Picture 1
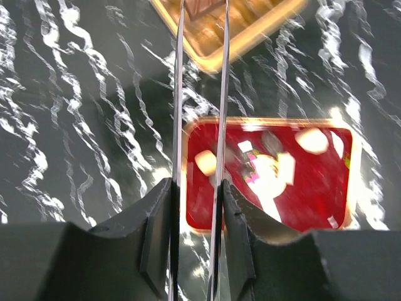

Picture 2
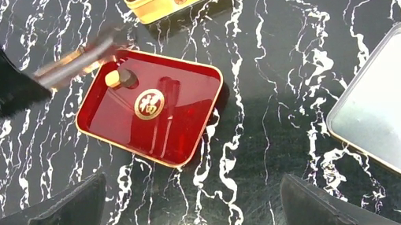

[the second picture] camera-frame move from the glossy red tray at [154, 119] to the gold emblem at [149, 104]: 1.1 cm left, 2.6 cm up and 1.3 cm forward
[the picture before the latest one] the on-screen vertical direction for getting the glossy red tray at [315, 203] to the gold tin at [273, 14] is up
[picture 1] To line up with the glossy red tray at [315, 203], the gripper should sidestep right.
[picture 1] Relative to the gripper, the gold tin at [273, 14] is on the right.
